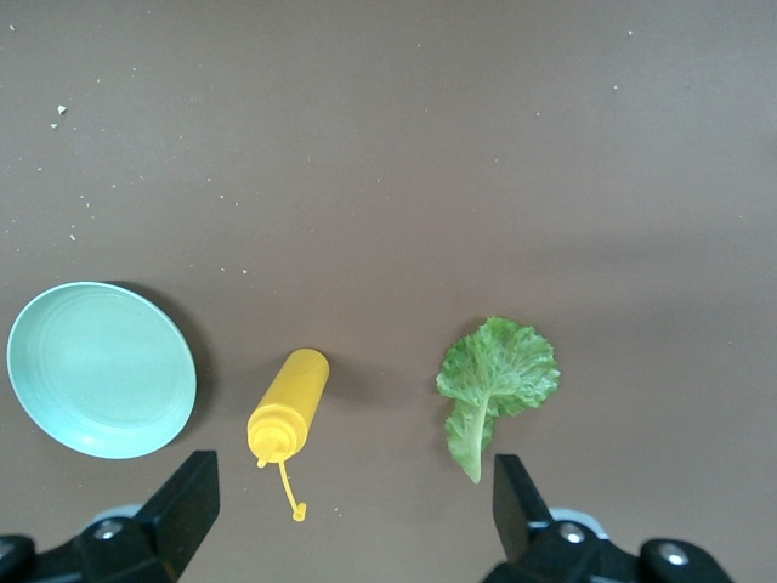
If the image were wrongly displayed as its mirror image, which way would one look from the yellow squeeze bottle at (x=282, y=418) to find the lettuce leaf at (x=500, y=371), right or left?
left
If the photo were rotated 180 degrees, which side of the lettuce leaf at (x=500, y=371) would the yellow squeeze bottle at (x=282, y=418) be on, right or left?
right
